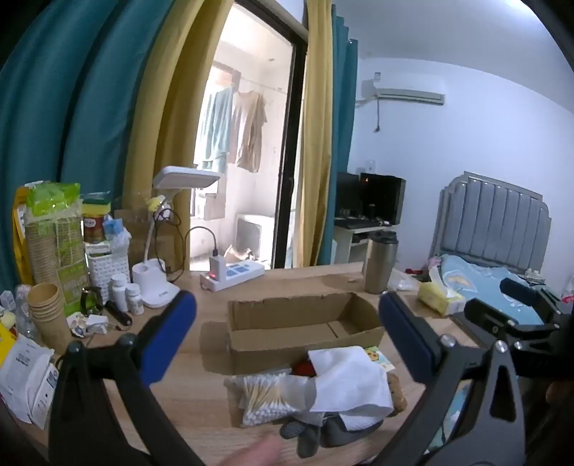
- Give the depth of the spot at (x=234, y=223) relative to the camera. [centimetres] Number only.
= 280.1
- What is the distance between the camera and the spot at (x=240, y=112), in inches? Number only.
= 69.1
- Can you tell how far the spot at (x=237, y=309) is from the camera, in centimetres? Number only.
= 37.1
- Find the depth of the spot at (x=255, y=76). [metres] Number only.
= 1.639
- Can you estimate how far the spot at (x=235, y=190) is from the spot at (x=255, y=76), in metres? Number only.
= 1.402
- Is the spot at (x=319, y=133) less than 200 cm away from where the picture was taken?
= Yes
